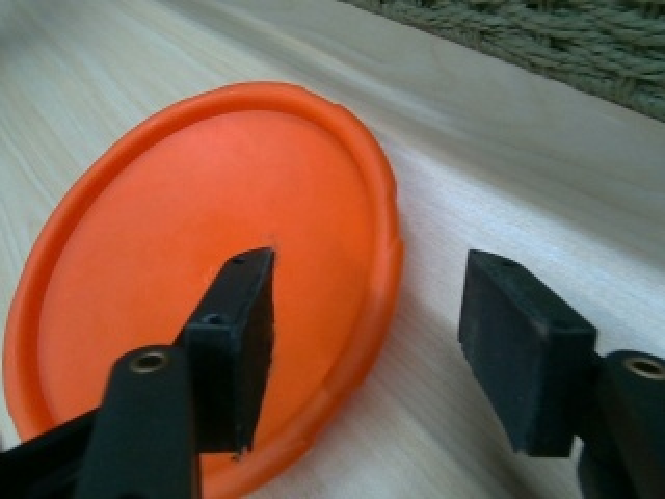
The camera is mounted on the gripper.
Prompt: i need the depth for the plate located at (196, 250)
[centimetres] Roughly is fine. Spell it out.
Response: Seventeen centimetres

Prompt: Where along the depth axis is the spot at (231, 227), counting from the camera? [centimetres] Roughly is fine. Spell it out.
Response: Seventeen centimetres

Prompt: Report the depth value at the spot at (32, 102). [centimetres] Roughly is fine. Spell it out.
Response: Twenty-eight centimetres

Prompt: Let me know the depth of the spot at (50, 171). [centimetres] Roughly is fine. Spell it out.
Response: Twenty-four centimetres

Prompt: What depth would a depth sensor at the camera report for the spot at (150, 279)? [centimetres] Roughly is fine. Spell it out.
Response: Seventeen centimetres

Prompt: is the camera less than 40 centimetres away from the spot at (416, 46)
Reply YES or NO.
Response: YES

